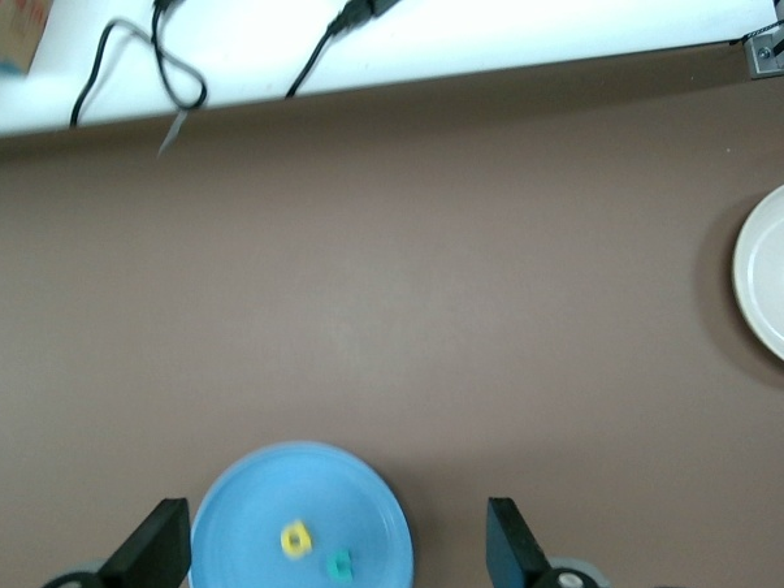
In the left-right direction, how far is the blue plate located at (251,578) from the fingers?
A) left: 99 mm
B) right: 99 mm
A)
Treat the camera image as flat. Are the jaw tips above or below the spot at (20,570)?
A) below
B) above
B)
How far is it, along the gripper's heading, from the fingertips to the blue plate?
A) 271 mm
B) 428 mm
A)
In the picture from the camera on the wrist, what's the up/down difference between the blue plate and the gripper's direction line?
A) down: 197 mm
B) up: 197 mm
A)
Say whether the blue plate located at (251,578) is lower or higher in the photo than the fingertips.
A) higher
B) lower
B)
